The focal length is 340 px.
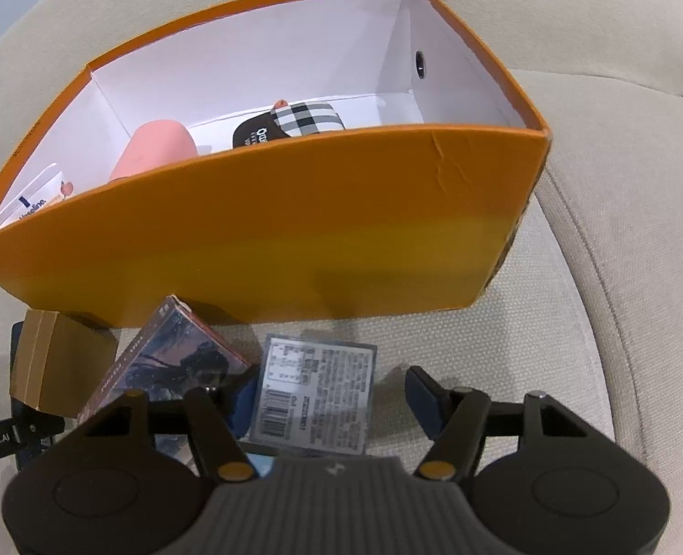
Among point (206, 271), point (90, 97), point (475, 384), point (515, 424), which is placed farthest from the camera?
point (90, 97)

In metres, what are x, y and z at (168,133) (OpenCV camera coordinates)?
(-0.126, -0.108, 0.215)

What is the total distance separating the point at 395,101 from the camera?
269 millimetres

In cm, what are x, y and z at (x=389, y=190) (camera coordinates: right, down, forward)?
(1.4, -2.5, 9.7)

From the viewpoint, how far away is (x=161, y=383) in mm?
135

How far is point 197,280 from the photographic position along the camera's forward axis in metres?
0.14

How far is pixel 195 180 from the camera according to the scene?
0.09m

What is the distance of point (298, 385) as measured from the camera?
0.387ft

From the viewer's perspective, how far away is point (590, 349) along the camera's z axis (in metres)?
0.17

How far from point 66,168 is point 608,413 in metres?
0.42

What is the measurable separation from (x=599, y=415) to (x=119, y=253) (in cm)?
25.8

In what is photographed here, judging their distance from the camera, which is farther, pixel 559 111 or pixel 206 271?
pixel 559 111

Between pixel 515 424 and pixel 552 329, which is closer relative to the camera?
pixel 515 424

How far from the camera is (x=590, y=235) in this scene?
0.655ft

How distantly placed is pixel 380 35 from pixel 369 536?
0.30 metres

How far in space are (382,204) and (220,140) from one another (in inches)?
9.12

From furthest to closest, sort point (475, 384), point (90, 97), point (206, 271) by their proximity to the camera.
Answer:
point (90, 97)
point (475, 384)
point (206, 271)

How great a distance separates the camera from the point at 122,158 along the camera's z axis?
0.21 m

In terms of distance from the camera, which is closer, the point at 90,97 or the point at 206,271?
the point at 206,271

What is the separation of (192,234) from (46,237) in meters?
0.07

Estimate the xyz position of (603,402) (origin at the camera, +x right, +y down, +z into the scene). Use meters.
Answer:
(0.156, 0.072, 0.151)

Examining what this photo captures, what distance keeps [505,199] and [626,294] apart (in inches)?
6.53

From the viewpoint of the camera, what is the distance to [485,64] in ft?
0.36
